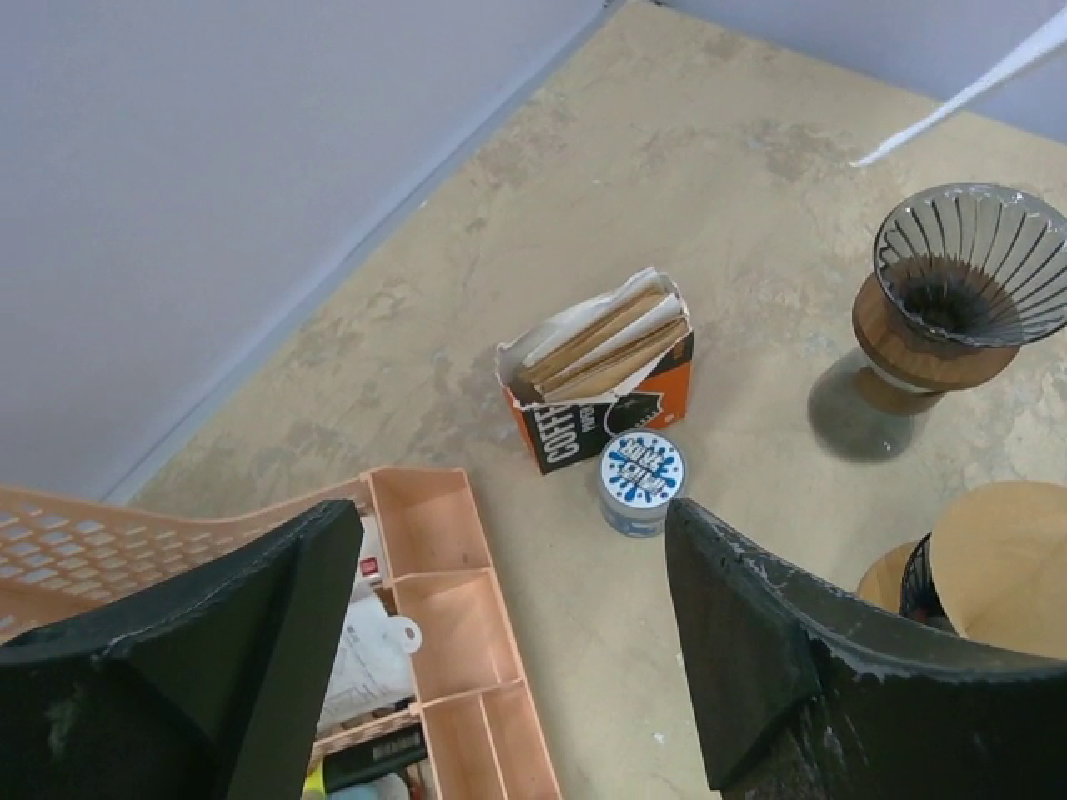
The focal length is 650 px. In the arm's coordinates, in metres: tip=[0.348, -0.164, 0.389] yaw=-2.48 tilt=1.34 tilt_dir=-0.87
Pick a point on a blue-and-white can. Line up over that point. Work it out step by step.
Blue-and-white can: pixel (642, 465)
Spot straight below the gripper: (590, 683)
Error right in the picture ~ 0.046 m
Error up in the picture ~ 0.138 m
Picture right, in the arm's axes = (cos(yaw), sin(yaw)) = (cos(-2.48), sin(-2.48)) = (-0.789, -0.614)
Picture up, in the arm's axes = (-sin(yaw), cos(yaw)) = (0.614, -0.789)
Move = error right * picture right + error up * picture up = 0.046 * (-0.789, -0.614) + 0.138 * (0.614, -0.789) = (0.048, -0.137) m
New position = tip + move = (0.348, -0.164) + (0.048, -0.137) = (0.396, -0.301) m
Length of the move = sqrt(0.048**2 + (-0.137)**2) = 0.145 m
Lined up before moving (within 0.02 m)? 0.145 >= 0.02, so no
